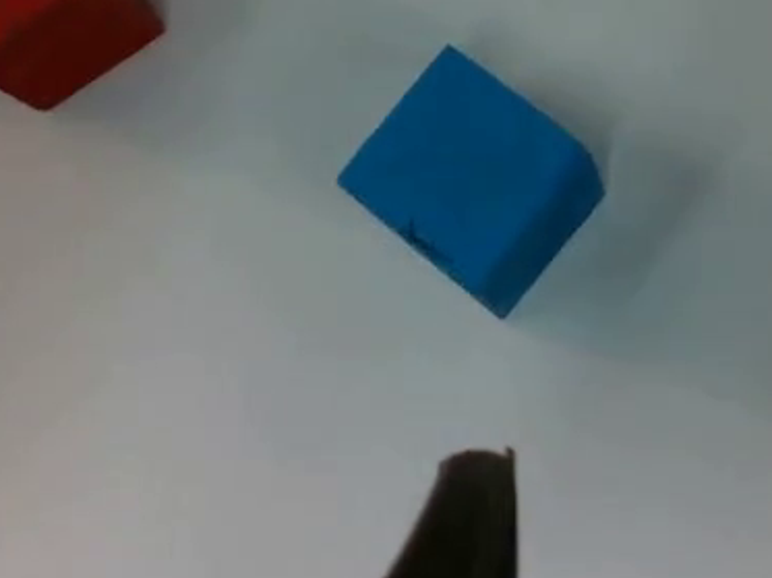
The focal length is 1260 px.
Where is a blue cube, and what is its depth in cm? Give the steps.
Location: (487, 187)
Opposite edges: (393, 110), (560, 247)
Apparent span = sqrt((560 - 393)^2 + (247 - 110)^2) = 216 px
True span: about 6.2 cm
Depth = focal length * true span / apparent span = 1260 * 6.2 / 216 = 36.2 cm
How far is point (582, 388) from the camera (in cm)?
36.1
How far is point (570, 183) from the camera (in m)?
0.333
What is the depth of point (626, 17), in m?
0.385
